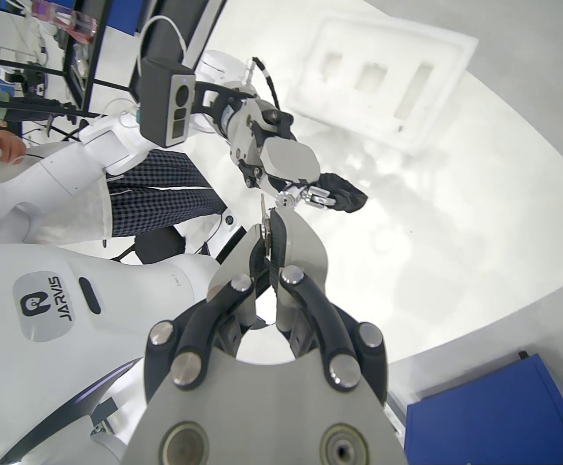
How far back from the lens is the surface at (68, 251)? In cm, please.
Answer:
~35.9cm
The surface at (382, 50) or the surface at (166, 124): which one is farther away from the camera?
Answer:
the surface at (382, 50)
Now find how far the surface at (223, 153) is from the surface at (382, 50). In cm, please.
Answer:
~48.2cm
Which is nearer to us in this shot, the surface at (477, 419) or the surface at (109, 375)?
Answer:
the surface at (109, 375)
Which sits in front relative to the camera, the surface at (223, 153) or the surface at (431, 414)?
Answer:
the surface at (223, 153)
